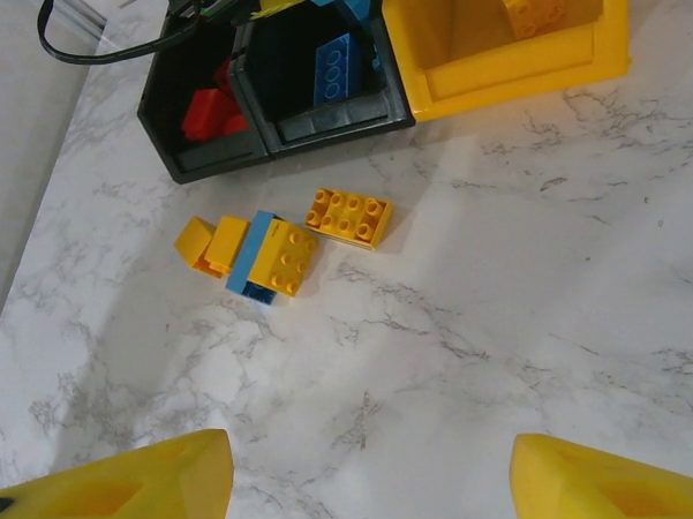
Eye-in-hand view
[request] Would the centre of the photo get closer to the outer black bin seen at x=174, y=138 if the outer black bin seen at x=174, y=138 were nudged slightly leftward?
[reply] No.
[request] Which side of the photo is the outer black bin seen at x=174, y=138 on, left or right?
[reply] Left.
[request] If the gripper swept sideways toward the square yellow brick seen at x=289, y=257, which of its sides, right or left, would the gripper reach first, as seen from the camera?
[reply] Right.
